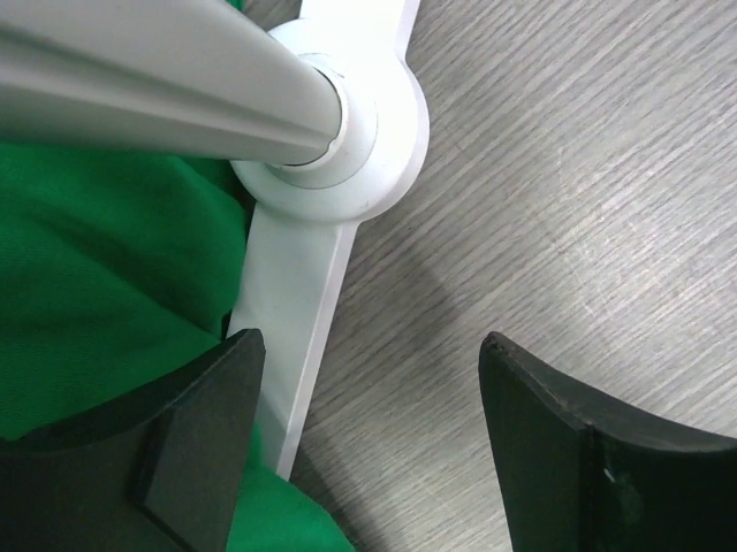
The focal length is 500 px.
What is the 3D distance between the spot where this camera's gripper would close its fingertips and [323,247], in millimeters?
32

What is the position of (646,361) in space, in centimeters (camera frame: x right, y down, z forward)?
(9.6, 3.0, 16.8)

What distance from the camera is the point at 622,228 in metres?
0.16

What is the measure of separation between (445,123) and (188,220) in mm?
87

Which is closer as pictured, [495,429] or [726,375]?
[495,429]

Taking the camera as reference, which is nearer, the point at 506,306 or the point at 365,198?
the point at 365,198

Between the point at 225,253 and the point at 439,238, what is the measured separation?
71mm

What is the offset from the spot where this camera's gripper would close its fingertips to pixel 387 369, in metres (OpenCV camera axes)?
(0.007, 0.014, 0.032)

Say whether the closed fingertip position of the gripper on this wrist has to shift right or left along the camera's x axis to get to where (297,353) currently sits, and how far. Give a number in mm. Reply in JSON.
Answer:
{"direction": "left", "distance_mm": 23}

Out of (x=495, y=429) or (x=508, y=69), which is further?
(x=508, y=69)

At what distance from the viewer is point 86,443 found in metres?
0.07

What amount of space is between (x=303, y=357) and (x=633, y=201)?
0.12 metres

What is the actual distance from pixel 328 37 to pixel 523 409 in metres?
0.11

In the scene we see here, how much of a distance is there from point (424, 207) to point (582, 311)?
2.54 inches

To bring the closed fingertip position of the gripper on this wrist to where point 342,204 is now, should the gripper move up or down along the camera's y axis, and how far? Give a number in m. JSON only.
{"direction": "up", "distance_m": 0.040}

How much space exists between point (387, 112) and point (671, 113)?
93mm

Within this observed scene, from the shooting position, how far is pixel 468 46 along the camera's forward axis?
158 millimetres

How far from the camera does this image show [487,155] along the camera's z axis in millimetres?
163

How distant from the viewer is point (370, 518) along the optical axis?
0.632 ft

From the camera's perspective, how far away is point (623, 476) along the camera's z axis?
0.06 m

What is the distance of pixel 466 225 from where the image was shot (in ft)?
0.55

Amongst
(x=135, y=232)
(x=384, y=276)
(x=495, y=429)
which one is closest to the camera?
(x=495, y=429)

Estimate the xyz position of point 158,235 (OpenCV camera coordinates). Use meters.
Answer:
(-0.064, -0.013, 0.154)

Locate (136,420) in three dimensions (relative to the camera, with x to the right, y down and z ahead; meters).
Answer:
(-0.037, 0.023, 0.080)

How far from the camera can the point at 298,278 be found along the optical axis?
0.520 feet

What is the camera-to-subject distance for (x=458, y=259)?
0.17m

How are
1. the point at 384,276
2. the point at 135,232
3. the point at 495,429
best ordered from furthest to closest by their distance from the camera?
the point at 384,276 > the point at 135,232 > the point at 495,429
